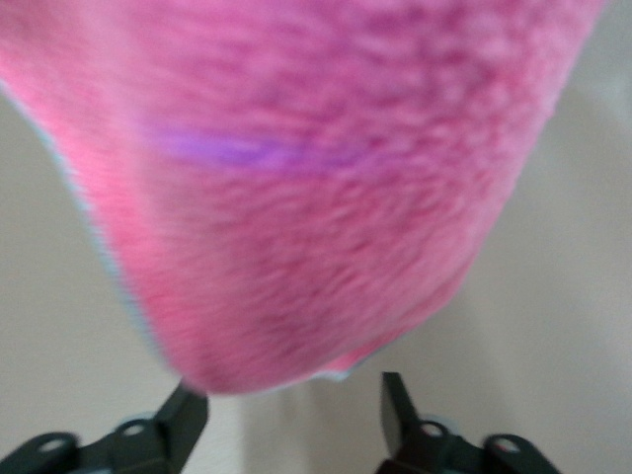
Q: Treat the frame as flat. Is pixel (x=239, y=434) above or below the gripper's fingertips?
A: below
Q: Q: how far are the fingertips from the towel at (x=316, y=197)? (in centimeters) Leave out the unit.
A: 9.4
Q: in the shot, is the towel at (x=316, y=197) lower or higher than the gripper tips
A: higher
